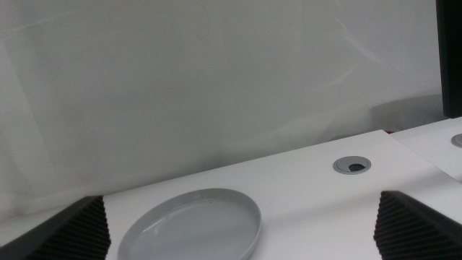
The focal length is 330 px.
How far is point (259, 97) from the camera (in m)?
0.604
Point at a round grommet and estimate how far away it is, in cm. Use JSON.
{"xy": [351, 165], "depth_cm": 53.0}
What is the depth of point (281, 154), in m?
0.624
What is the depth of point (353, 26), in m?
0.597
